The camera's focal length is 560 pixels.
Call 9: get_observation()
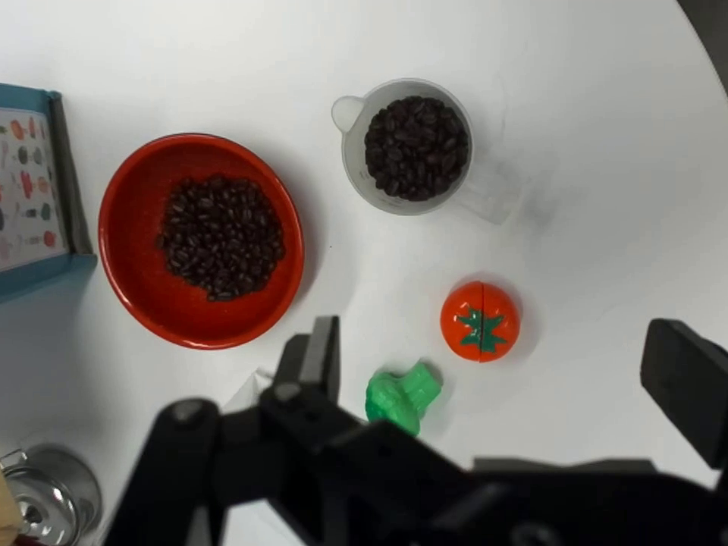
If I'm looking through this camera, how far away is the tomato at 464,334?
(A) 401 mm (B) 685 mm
A

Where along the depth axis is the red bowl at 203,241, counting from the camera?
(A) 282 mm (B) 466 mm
B

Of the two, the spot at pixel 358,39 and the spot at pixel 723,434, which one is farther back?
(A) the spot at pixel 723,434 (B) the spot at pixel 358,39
B

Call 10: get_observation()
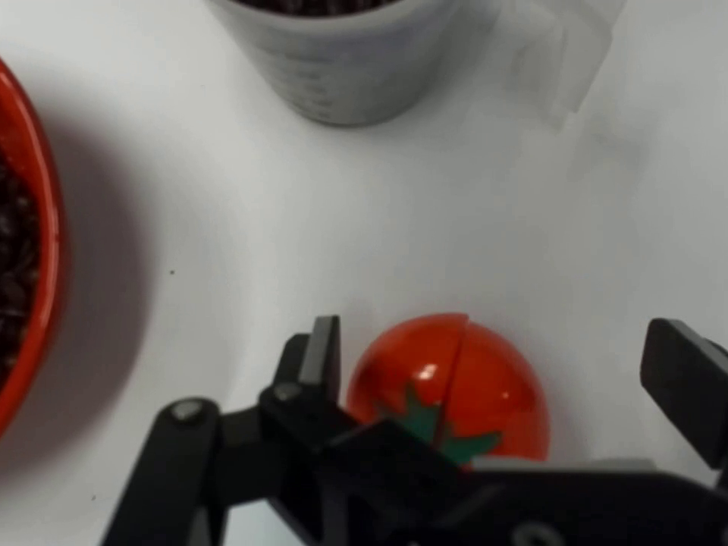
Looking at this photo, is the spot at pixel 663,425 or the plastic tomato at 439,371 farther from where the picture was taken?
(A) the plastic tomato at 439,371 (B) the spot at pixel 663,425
B

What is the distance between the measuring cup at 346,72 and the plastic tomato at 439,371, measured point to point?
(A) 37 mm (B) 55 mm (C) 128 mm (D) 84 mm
D

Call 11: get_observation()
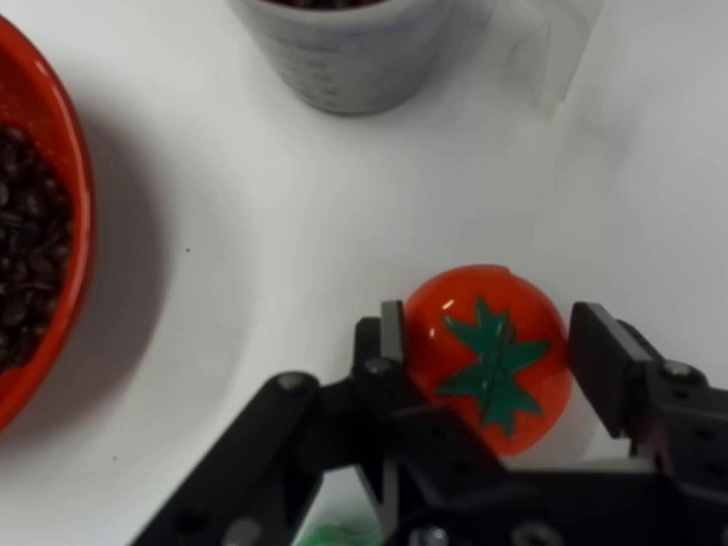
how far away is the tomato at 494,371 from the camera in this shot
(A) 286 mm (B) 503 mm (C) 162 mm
C

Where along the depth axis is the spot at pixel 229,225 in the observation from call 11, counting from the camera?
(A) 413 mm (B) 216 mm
B

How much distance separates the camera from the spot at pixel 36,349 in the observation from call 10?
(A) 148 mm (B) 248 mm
A

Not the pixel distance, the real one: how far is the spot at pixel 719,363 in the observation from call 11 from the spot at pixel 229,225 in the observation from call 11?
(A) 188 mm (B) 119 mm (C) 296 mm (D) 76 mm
A

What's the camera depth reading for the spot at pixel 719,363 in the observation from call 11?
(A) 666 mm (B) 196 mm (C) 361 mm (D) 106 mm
B

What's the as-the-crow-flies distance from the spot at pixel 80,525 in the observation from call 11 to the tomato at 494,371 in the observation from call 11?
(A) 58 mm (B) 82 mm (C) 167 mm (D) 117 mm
C

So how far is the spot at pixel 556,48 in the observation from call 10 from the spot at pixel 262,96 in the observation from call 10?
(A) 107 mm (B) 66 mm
A

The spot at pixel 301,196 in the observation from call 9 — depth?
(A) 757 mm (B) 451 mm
B

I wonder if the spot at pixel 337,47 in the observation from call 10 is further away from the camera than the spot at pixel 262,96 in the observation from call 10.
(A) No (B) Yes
A

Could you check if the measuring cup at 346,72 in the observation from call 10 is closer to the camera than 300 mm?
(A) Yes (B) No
A

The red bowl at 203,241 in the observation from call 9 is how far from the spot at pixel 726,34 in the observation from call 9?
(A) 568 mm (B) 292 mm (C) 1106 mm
C

